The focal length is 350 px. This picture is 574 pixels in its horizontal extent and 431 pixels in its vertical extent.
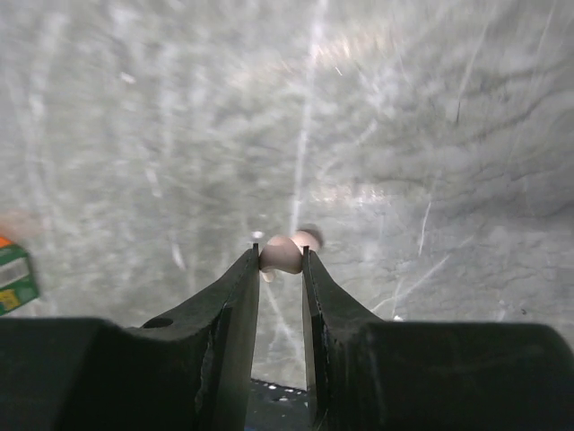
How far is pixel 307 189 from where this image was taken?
212mm

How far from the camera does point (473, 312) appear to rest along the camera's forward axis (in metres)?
0.192

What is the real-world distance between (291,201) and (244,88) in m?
0.073

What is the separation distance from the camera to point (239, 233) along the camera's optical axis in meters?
0.250

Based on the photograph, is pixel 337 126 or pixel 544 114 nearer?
pixel 544 114

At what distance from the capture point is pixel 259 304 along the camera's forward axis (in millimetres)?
265

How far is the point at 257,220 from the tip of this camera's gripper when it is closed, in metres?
0.092

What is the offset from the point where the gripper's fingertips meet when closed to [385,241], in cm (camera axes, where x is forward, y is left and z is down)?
(5.2, -5.7, -0.3)

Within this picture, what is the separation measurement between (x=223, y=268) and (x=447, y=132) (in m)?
0.181

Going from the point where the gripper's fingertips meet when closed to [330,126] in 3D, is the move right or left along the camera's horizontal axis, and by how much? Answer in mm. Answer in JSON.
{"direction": "right", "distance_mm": 25}

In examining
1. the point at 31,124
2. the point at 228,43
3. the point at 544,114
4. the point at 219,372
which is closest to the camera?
the point at 219,372

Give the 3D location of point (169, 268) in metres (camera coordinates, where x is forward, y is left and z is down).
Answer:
(0.301, 0.106, 0.046)

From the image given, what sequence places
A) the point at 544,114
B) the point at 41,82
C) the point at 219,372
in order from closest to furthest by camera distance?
the point at 219,372 < the point at 544,114 < the point at 41,82

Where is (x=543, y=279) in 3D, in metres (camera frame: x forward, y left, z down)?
(0.170, -0.122, 0.032)

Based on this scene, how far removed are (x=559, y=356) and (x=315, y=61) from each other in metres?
0.178

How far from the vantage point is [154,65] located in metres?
0.232

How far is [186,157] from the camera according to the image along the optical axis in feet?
0.811

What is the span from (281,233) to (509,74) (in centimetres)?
15.0

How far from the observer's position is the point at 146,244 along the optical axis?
303 mm

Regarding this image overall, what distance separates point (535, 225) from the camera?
16.3 centimetres

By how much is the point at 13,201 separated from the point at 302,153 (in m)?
0.364

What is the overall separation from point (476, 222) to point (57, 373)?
18.3 cm

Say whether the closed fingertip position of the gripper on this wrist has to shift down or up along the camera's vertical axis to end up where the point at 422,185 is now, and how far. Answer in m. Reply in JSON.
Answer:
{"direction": "up", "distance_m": 0.033}

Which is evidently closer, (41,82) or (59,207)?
(41,82)

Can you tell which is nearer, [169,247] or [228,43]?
[228,43]

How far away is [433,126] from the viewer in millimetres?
168

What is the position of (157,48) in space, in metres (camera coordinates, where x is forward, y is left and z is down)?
(0.226, 0.088, -0.106)
